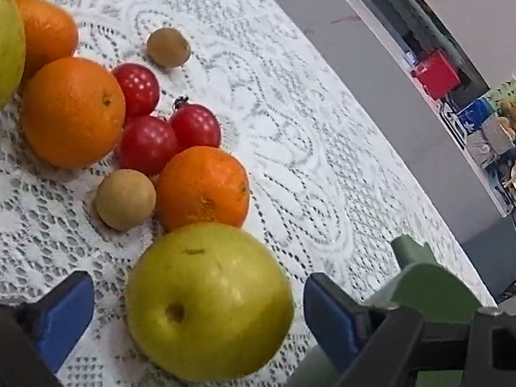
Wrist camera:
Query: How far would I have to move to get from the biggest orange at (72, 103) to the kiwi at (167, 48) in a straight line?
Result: About 12.2 cm
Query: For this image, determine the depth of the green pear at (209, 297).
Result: About 15.3 cm
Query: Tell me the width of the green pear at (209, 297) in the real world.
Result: About 5.9 cm
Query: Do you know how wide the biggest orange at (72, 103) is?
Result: About 4.4 cm
